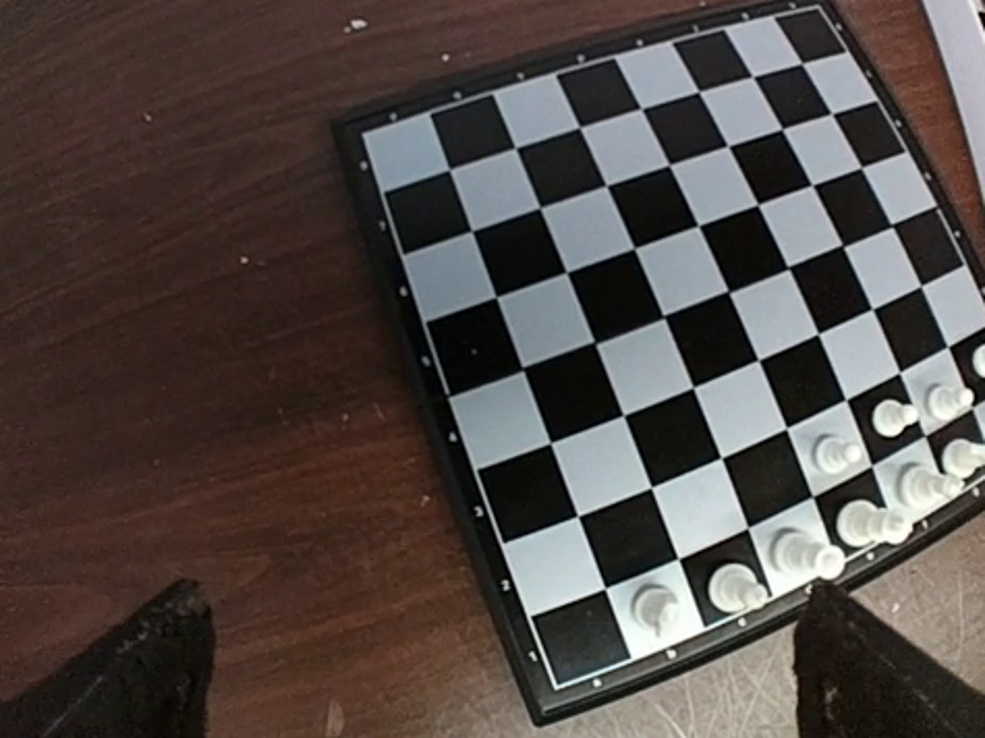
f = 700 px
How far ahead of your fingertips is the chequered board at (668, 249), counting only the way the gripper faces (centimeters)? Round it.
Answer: about 21cm
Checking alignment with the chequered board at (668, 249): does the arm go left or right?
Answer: right
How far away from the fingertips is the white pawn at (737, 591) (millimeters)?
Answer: about 185mm
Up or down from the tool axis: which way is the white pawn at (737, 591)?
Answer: down
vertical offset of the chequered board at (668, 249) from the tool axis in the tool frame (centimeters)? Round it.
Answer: down 3cm
